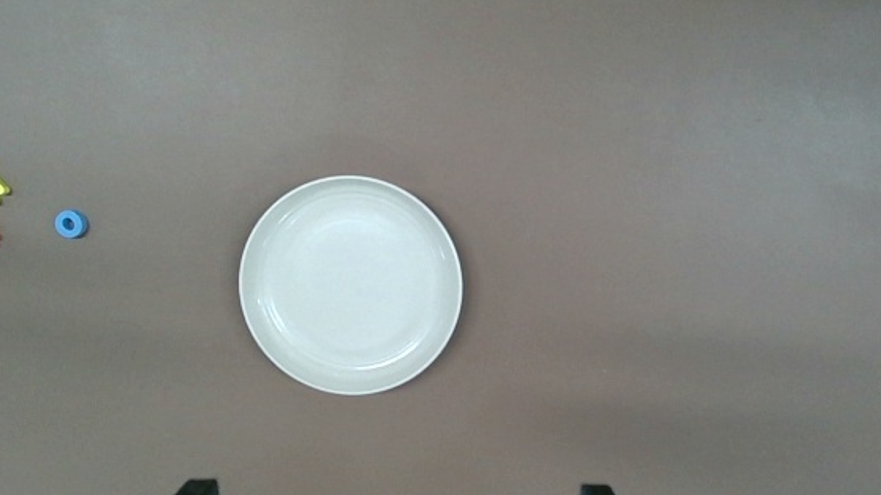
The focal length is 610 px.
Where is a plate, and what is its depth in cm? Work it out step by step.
Position in the image: (351, 272)
Edge pixels: (239, 285), (461, 285)
Size in the image = 461 - 239 = 222 px
Physical size ≈ 19.8 cm
Distance from the camera = focal length · physical size / size in the image = 610 · 19.8 / 222 = 54.4 cm
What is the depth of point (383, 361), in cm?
56.9
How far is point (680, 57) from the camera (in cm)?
53.1
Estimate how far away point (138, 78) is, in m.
0.54
